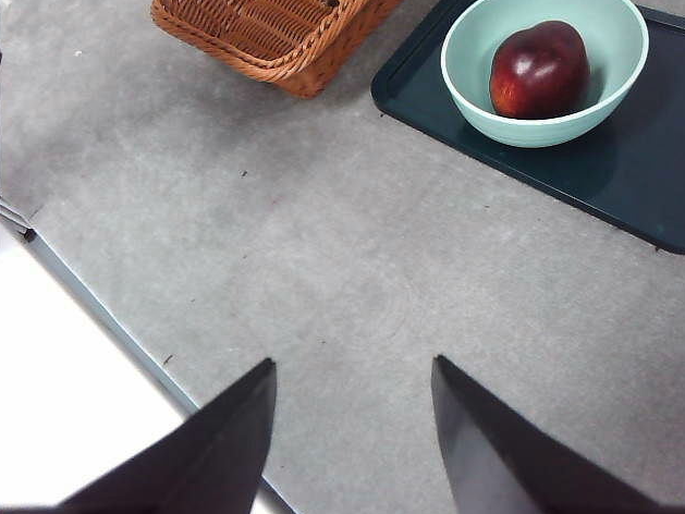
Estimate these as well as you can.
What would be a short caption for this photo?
Gripper above a grey tabletop
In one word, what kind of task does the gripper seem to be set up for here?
Sorting
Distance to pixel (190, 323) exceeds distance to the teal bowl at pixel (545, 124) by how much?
Roughly 0.081 metres
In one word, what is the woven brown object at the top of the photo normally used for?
Storage
